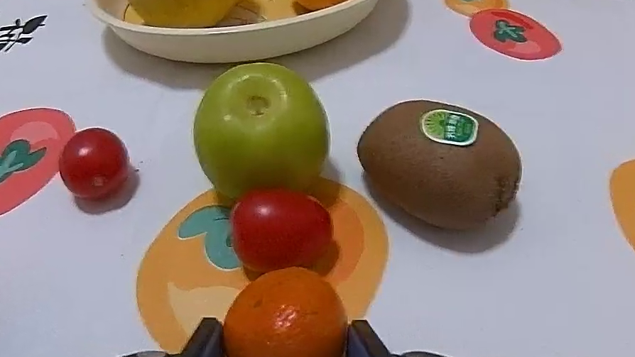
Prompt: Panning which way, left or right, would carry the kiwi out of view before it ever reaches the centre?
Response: left

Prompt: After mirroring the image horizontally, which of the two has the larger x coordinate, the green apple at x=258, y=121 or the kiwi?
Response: the green apple

